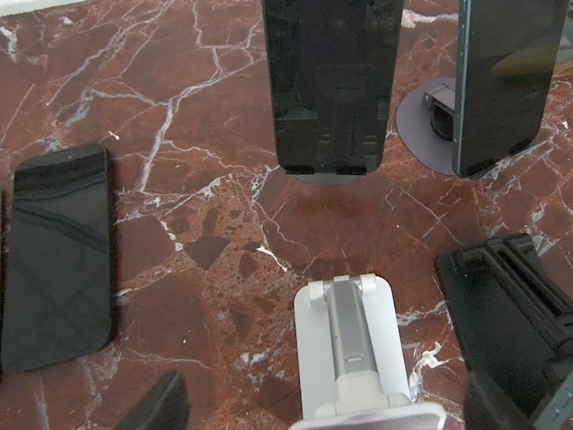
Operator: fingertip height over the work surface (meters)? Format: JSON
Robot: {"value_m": 0.155}
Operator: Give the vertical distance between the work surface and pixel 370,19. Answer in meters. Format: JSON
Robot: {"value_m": 0.121}
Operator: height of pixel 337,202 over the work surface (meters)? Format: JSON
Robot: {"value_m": 0.000}
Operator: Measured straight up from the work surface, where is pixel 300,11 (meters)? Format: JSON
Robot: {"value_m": 0.126}
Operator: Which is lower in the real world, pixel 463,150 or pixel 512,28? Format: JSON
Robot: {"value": "pixel 463,150"}
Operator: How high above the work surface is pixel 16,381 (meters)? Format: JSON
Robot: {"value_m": 0.000}
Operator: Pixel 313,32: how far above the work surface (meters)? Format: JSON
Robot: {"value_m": 0.117}
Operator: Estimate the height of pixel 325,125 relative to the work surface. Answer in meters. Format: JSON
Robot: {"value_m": 0.067}
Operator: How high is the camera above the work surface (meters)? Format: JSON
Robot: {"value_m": 0.262}
